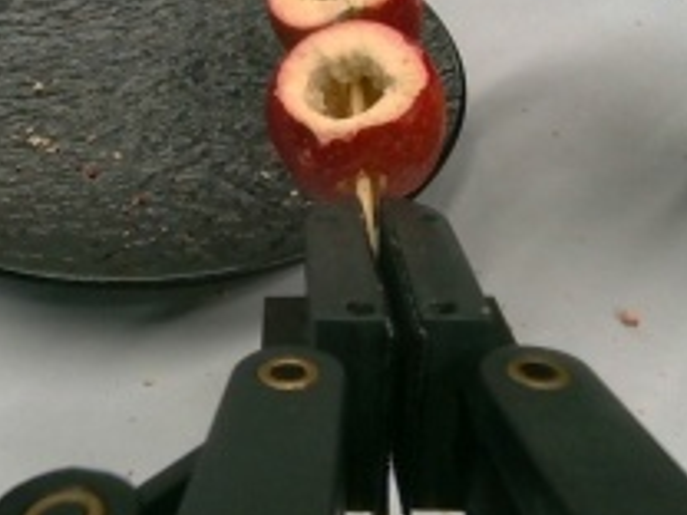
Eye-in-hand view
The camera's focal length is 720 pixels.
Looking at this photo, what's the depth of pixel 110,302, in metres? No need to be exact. 0.19
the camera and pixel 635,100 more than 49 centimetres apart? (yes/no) No
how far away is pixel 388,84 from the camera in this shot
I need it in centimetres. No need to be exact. 11
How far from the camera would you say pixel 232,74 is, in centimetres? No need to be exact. 25
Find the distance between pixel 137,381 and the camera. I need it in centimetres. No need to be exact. 18
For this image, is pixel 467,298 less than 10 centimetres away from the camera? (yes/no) Yes
